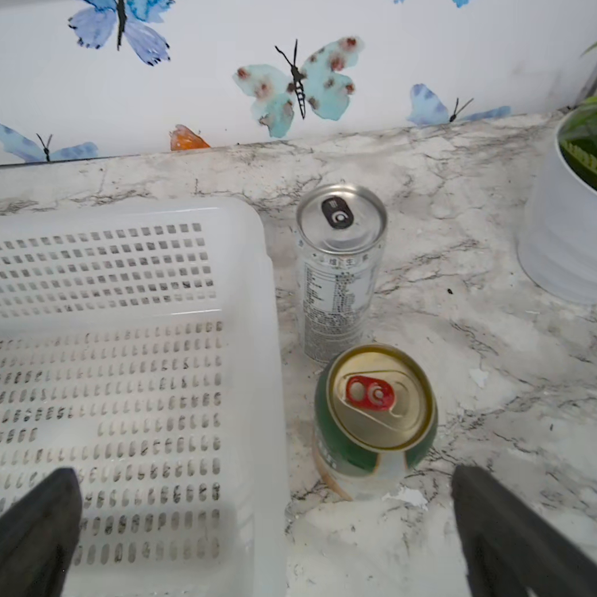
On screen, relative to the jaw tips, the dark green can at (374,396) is higher.
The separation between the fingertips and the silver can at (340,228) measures 15.8 centimeters.
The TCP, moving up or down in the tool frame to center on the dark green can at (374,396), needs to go 5.5 centimeters down.
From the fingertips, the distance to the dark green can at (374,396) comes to 12.2 centimeters.
